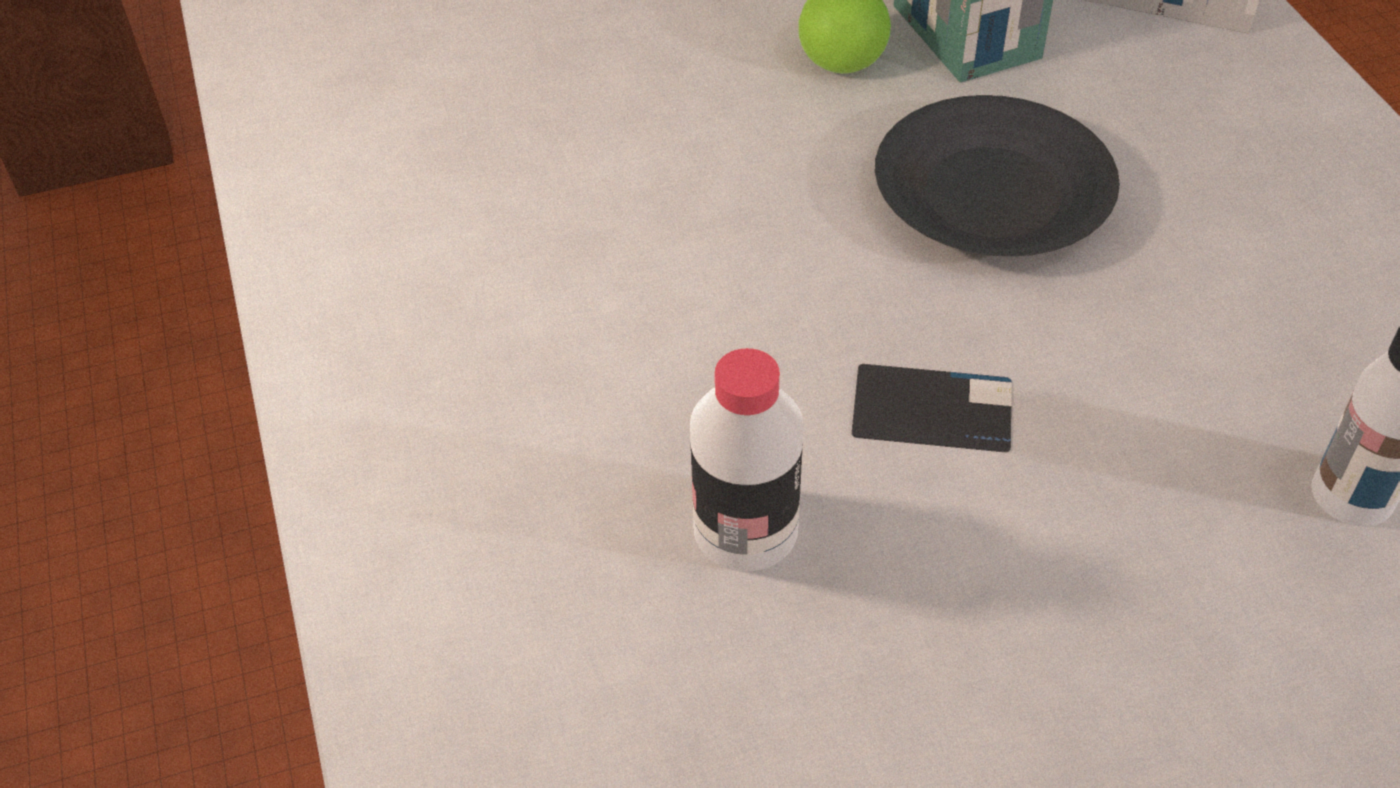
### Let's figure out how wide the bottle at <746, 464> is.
5.2 cm

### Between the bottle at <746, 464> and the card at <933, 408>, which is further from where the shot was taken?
the card

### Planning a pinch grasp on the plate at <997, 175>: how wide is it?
14.8 cm

